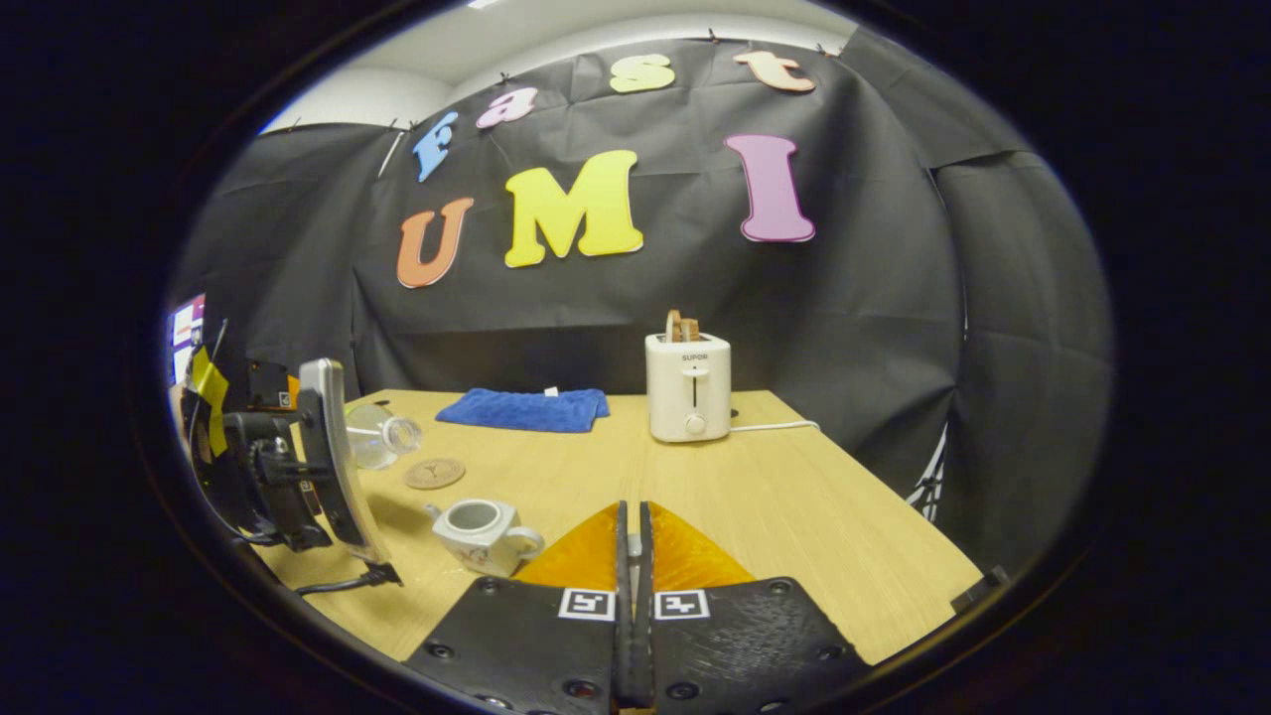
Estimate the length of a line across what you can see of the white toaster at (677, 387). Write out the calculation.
Physical size ≈ 12.0 cm
Edge pixels: (646, 388), (730, 386)
Size in the image = √((730 − 646)² + (388 − 386)²) = 84 px
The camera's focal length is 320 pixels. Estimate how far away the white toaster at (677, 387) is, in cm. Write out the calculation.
Distance from the camera = focal length × physical size / size in the image = 320 × 12.0 / 84 = 45.7 cm
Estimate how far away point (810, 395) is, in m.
0.61
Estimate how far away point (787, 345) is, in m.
0.62
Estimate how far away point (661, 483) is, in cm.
34.4
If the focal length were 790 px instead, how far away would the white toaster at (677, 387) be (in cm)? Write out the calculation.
Distance from the camera = focal length × physical size / size in the image = 790 × 12.0 / 84 = 112.9 cm
